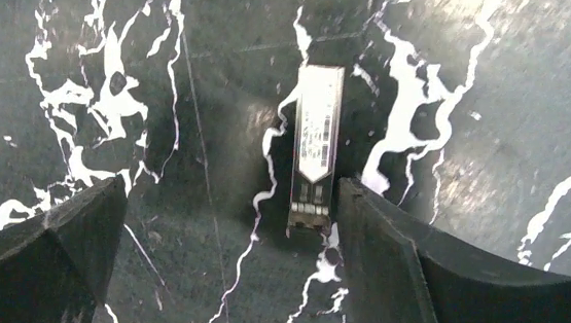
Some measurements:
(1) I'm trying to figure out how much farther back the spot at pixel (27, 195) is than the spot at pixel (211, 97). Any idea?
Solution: 0.029 m
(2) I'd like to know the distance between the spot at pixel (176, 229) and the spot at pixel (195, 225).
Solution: 0.009 m
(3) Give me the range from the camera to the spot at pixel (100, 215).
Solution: 0.120 m
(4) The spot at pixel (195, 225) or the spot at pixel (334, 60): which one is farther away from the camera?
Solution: the spot at pixel (195, 225)
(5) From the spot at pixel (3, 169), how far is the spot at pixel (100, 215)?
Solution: 0.089 m
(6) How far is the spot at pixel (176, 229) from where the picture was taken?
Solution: 0.173 m
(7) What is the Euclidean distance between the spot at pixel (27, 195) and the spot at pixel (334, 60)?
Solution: 0.139 m
